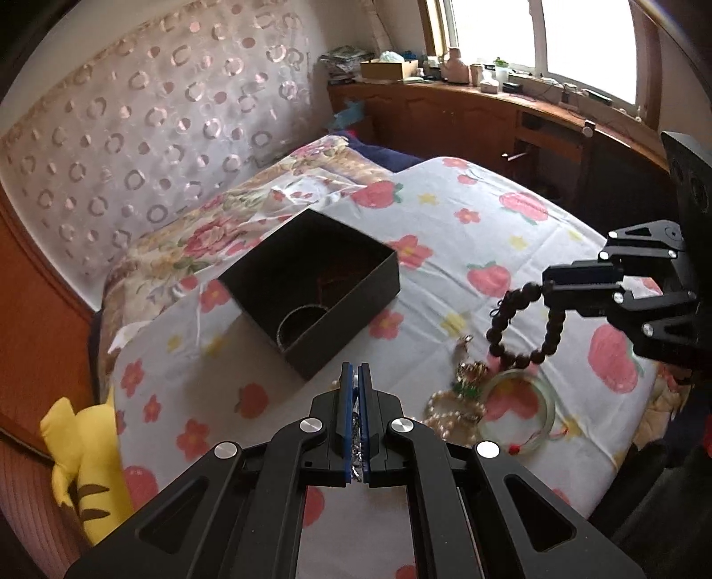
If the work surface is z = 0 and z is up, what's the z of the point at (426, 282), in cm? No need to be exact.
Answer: Approximately 0 centimeters.
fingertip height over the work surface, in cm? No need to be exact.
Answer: Approximately 9 centimeters.
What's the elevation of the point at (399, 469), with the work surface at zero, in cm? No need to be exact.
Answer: Approximately 14 centimeters.
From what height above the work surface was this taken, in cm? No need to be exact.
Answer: Approximately 22 centimeters.
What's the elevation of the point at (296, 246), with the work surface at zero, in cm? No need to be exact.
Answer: Approximately 3 centimeters.
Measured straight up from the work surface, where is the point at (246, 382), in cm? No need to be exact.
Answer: Approximately 0 centimeters.
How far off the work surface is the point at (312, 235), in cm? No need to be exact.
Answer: Approximately 3 centimeters.
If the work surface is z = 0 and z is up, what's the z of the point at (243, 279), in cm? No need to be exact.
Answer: Approximately 4 centimeters.
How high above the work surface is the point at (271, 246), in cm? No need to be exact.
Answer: Approximately 5 centimeters.
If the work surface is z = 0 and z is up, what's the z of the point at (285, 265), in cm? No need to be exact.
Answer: Approximately 2 centimeters.
